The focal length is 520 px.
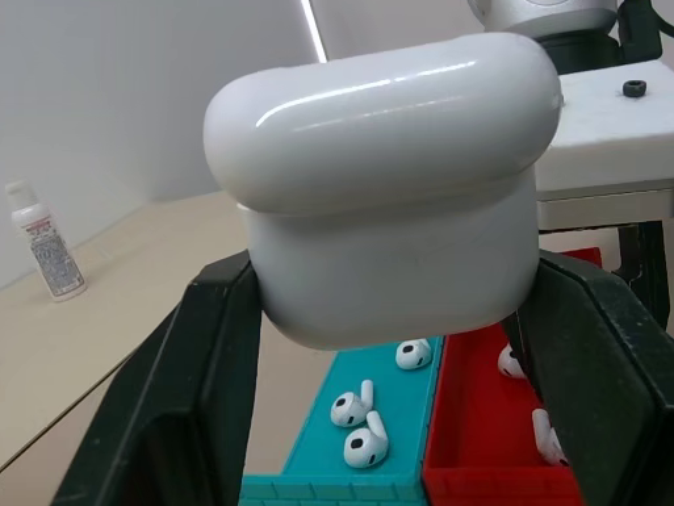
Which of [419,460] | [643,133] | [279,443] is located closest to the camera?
[643,133]

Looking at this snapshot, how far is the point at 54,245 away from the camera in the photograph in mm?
548

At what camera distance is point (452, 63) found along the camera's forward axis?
0.070 metres

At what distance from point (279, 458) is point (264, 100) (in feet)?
0.643

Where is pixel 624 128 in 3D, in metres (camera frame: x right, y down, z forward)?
(0.068, -0.030, 0.121)

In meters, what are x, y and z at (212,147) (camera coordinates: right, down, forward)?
(-0.018, -0.015, 0.073)

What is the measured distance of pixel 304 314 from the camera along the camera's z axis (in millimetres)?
88

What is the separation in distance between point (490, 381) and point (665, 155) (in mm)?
140

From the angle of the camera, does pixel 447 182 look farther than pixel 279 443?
No

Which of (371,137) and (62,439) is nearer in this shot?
(371,137)

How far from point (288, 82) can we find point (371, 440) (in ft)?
0.556

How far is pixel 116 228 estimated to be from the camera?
84.1 cm

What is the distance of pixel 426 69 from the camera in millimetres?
70

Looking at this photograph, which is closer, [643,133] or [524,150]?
[524,150]

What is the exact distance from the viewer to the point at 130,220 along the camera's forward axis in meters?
0.867

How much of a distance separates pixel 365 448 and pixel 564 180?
0.435 feet

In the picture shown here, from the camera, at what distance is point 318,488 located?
0.174 m

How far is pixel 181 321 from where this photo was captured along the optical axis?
0.237 ft

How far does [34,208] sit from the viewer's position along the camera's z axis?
0.545 m

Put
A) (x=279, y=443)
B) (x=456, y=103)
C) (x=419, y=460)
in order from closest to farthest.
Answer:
1. (x=456, y=103)
2. (x=419, y=460)
3. (x=279, y=443)

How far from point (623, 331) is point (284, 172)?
49 mm

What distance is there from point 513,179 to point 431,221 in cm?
1.4

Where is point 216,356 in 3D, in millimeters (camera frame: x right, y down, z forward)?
(-16, 13, 66)
